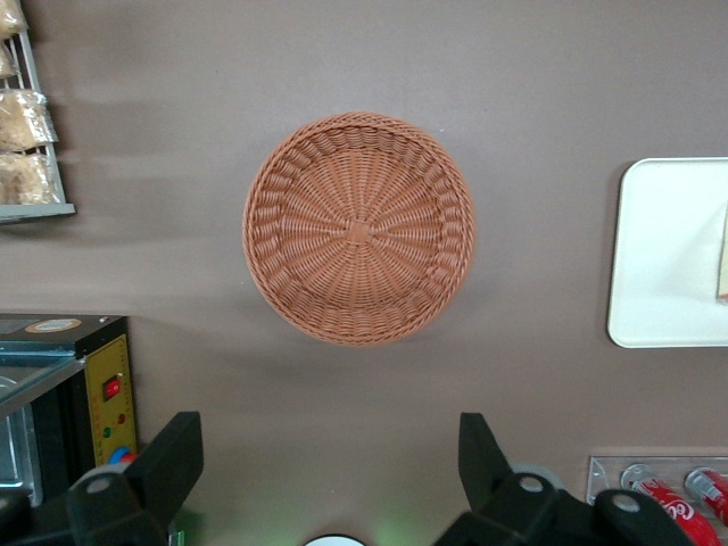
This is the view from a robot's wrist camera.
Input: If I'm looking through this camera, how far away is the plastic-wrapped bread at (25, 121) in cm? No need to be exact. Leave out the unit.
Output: 55
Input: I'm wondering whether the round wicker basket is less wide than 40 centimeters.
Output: yes
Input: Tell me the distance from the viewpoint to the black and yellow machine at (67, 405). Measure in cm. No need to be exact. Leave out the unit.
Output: 51
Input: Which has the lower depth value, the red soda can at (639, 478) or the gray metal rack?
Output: gray metal rack
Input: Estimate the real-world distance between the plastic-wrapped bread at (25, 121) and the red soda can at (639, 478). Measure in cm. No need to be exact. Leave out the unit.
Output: 99
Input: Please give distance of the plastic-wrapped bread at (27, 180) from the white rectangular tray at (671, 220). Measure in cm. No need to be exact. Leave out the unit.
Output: 86
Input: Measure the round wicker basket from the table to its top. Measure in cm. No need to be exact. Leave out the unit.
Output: 6
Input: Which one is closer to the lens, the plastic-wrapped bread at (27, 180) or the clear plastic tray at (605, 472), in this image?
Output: plastic-wrapped bread
